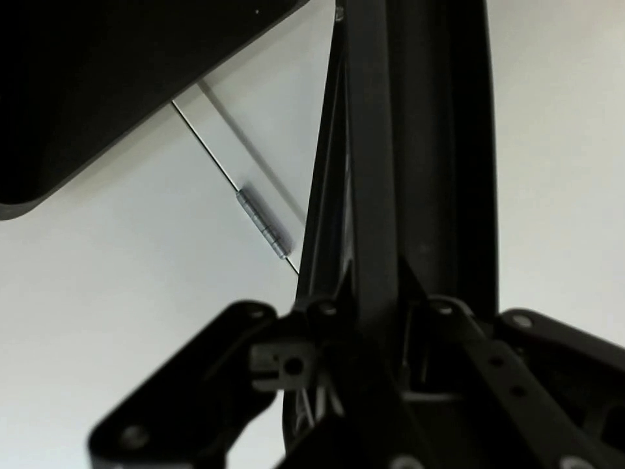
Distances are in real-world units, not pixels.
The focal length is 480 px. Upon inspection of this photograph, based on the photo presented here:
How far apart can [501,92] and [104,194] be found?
625 mm

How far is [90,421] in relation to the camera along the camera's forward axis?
2.237 feet

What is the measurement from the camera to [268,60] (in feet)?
2.494

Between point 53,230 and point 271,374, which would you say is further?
point 53,230

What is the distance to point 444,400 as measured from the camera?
0.326ft

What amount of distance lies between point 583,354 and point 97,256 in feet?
2.349

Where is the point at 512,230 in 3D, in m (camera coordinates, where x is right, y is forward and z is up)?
(0.290, 0.716, 0.005)

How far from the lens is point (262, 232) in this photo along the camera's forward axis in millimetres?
712

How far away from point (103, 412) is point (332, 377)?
0.703m

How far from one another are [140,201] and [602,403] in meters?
0.700

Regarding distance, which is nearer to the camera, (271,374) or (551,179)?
(271,374)

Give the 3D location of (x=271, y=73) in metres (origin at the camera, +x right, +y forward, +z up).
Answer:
(-0.065, 0.757, 0.255)

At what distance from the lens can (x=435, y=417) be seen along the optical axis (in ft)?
0.304

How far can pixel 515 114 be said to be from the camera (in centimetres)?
73.4

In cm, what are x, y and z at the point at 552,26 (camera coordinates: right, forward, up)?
(35.9, 74.5, 31.3)

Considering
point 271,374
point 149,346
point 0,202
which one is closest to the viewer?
point 271,374

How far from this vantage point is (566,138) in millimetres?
729

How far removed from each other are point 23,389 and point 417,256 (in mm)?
711

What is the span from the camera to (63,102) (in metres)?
0.641

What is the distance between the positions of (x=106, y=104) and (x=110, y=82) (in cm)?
3.1

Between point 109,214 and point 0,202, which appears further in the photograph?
point 109,214

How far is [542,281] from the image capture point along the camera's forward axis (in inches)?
27.93

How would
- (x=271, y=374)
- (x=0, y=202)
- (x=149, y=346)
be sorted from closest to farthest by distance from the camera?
(x=271, y=374) → (x=0, y=202) → (x=149, y=346)
